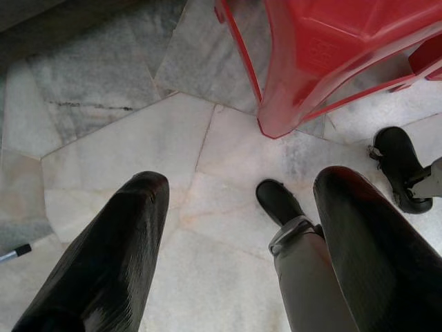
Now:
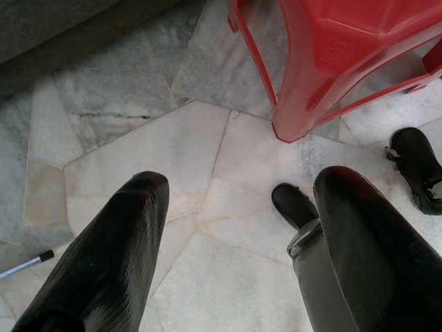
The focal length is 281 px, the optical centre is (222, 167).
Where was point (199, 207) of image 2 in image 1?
[182, 202]
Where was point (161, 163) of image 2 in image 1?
[143, 157]
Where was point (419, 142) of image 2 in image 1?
[402, 142]
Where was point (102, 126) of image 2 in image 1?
[82, 117]
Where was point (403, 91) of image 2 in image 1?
[389, 90]
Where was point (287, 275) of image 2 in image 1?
[269, 271]
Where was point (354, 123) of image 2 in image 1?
[339, 121]
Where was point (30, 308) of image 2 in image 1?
on the gripper
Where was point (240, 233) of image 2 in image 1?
[223, 229]
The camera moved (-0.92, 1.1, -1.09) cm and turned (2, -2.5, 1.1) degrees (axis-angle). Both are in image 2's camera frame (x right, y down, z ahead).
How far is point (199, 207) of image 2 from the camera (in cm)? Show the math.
In image 1: (182, 202)
Lens distortion: small
With the camera's turn undone = (182, 202) rotated by (-2, 2.5, -1.1) degrees = (195, 212)
Disparity in y = 212 - 207 = 5 px, too small to triangulate
Estimated depth: about 67.0 cm
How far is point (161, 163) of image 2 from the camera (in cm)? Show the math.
In image 1: (143, 157)
Lens distortion: small
With the camera's turn undone = (143, 157) rotated by (-2, 2.5, -1.1) degrees = (156, 168)
Disparity in x = 156 - 161 = -5 px, too small to triangulate
Estimated depth: about 68.1 cm
